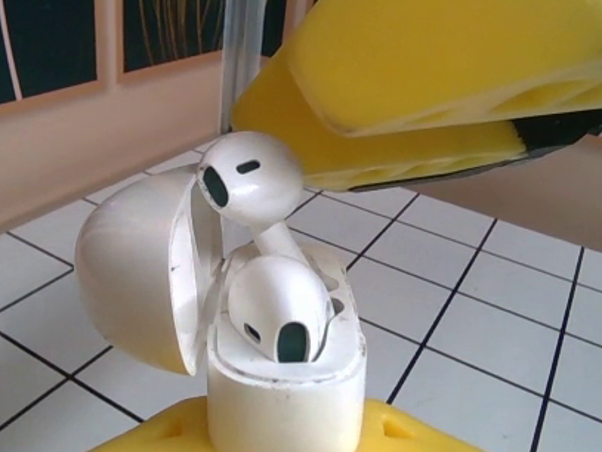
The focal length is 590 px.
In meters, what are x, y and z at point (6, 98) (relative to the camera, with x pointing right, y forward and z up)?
(-0.294, 0.563, 0.128)

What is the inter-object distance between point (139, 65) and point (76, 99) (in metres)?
0.107

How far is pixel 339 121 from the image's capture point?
7.7 cm

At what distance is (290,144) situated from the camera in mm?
104

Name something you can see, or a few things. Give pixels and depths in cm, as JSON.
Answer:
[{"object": "white charging case", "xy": [289, 421], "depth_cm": 6.8}]

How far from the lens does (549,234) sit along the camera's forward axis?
2.532ft

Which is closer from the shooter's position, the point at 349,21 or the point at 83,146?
the point at 349,21

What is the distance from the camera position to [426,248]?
644 millimetres

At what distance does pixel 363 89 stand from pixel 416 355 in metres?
0.439

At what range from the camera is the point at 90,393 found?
0.403 meters

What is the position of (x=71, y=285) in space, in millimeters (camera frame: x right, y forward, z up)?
(-203, 504, -53)

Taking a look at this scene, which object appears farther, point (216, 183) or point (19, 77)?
point (19, 77)

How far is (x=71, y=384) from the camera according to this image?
406 mm

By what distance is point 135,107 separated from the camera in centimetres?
73.6

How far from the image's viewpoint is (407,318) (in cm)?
53.0

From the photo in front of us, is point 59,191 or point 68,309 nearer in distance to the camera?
point 68,309

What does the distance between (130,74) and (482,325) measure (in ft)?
1.628

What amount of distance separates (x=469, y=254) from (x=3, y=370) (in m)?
0.468
